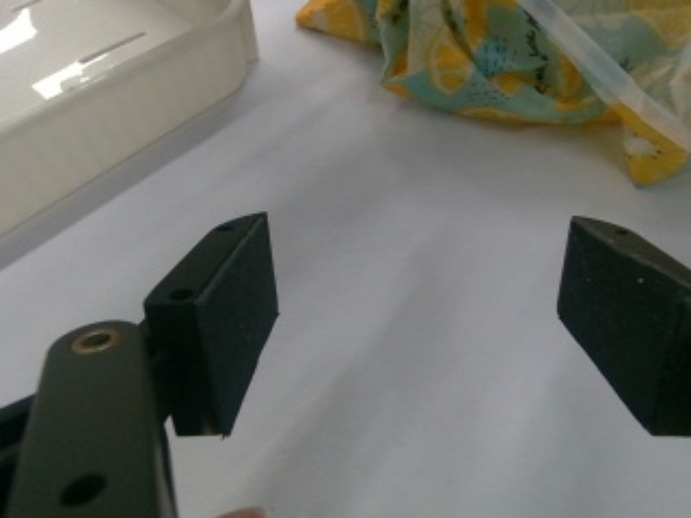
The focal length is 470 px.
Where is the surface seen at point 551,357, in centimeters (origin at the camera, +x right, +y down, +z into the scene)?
(7.0, 3.3, 15.2)

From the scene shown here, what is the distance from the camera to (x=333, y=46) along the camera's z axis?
24.6 cm

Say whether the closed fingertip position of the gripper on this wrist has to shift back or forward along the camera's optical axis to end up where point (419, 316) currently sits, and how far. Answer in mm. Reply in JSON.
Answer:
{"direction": "forward", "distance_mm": 55}

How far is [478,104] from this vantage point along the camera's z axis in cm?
19.4

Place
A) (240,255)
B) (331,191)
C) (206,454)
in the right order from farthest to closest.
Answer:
(331,191), (206,454), (240,255)

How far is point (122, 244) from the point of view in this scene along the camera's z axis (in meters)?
0.180

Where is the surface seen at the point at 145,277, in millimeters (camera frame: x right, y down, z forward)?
(-70, 7, 173)

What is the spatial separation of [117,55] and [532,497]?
25.9cm

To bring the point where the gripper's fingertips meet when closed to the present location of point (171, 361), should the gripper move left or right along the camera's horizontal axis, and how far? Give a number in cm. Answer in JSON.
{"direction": "left", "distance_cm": 4.2}

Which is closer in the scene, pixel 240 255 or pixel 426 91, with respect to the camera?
pixel 240 255

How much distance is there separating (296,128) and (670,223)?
0.542 feet

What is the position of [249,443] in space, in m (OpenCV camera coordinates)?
(-0.028, 0.055, 0.141)

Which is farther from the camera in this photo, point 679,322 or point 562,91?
point 562,91

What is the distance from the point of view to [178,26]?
0.249 metres

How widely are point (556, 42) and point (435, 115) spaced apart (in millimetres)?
70

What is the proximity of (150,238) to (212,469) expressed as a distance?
8.8 cm

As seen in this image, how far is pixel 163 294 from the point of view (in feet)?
0.254

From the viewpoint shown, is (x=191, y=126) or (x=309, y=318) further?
(x=191, y=126)

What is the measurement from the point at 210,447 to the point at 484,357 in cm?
9.0

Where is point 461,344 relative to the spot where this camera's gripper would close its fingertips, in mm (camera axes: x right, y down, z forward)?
(25, 33, 49)

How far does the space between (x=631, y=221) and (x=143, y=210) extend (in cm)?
19.6

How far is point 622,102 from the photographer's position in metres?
0.161

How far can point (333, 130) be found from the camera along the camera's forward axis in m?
0.212

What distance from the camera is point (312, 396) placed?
0.486 feet

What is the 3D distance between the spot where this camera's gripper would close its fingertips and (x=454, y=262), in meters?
0.072

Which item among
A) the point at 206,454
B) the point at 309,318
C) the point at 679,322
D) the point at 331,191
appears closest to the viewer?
the point at 679,322

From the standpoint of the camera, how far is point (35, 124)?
165mm
